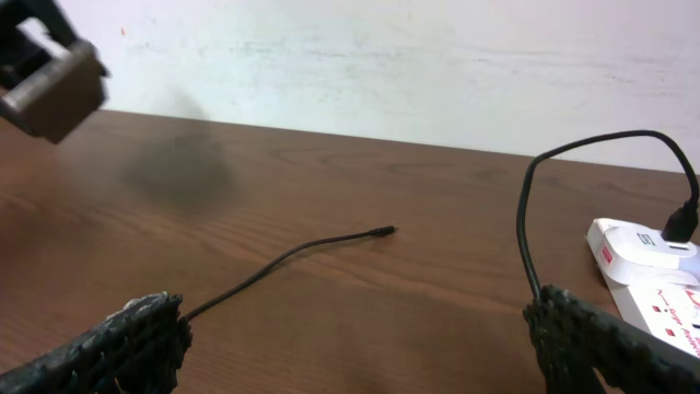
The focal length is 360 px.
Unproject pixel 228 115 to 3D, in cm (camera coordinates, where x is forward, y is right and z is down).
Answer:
(69.4, -23.2, -15.6)

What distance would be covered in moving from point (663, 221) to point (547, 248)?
0.154 m

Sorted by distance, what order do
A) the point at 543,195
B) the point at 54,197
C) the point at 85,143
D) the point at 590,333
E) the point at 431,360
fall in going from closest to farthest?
the point at 590,333, the point at 431,360, the point at 543,195, the point at 54,197, the point at 85,143

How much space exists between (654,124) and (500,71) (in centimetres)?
21.5

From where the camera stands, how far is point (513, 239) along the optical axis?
380 millimetres

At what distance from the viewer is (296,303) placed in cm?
31.4

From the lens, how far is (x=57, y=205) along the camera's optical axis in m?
0.472

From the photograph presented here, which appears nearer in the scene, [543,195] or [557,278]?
[557,278]

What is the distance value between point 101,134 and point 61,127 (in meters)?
0.455

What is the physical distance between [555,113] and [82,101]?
57.4 cm

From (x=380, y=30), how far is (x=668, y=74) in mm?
381

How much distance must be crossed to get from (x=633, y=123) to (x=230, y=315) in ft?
1.854

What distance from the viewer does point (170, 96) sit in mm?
717

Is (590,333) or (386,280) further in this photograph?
(386,280)

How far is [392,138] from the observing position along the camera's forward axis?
61.0cm

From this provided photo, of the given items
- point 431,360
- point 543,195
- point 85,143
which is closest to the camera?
point 431,360

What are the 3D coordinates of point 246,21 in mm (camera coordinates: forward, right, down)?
(589, -167, -290)

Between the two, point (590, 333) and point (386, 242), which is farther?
point (386, 242)

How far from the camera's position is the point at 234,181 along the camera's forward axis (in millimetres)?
514

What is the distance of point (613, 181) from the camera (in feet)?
1.563

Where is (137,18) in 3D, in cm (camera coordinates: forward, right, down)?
(65.2, -38.9, -32.8)

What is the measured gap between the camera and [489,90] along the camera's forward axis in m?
0.524

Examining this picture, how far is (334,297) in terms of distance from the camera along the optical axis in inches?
12.53
